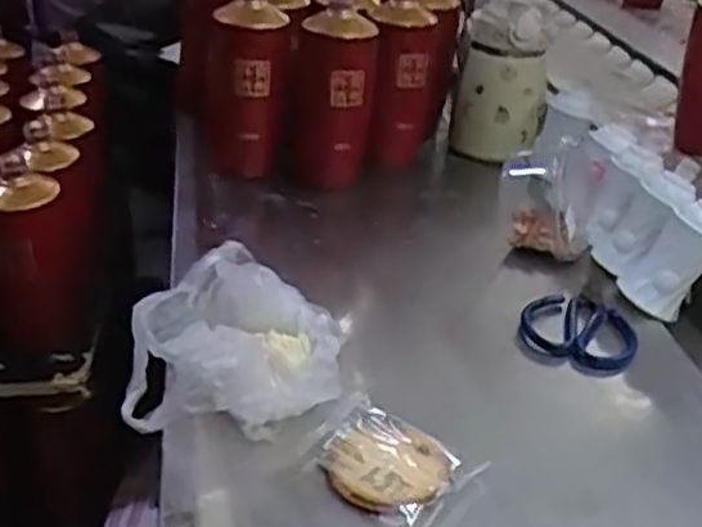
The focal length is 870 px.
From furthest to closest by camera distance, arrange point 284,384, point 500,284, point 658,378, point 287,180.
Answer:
1. point 287,180
2. point 500,284
3. point 658,378
4. point 284,384

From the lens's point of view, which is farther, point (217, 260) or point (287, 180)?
point (287, 180)

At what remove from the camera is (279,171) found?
3.035 feet

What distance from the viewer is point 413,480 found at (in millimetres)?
537

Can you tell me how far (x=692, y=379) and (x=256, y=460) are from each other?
36.1cm

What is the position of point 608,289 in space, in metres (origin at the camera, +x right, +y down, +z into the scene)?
(0.243, 0.025, 0.822)

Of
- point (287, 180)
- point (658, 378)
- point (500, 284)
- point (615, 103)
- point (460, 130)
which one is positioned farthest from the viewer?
point (615, 103)

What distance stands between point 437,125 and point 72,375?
0.57 meters

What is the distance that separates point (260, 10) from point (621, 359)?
511 millimetres

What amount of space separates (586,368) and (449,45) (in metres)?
0.49

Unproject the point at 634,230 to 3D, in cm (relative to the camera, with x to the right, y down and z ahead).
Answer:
(26.7, -3.1, 82.1)

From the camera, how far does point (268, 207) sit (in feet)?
3.02

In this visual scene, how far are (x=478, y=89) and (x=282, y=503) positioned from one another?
639 mm

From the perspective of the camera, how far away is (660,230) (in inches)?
30.73

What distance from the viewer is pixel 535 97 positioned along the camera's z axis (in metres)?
1.04

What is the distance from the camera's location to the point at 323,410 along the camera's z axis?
602mm

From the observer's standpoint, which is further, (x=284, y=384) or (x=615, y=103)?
(x=615, y=103)

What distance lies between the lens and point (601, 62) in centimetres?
141.0

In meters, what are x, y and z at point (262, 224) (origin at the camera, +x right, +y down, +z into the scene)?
(-0.093, -0.041, 0.914)

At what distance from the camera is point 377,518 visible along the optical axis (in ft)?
1.72

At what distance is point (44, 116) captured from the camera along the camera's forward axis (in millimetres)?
966

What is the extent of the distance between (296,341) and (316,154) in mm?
321

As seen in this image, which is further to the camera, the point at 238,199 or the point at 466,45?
the point at 466,45
